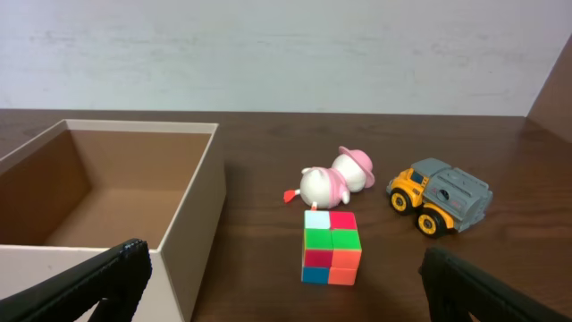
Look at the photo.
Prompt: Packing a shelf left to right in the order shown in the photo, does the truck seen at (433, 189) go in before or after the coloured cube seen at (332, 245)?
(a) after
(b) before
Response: (a) after

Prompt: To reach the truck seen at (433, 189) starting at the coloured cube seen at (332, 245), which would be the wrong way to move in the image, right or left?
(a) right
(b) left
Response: (b) left

